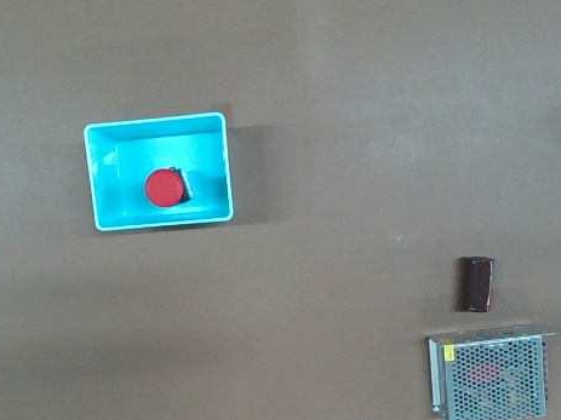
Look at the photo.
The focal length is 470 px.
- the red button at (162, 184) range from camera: 473 mm
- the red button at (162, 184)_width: 38 mm
